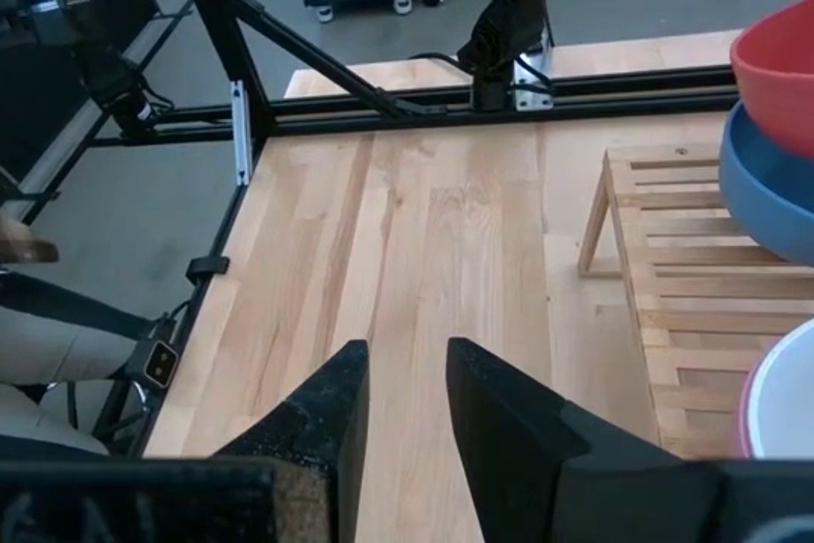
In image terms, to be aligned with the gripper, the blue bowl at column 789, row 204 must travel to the left.
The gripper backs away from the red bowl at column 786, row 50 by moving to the left.
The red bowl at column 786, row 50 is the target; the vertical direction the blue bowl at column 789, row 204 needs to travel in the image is up.
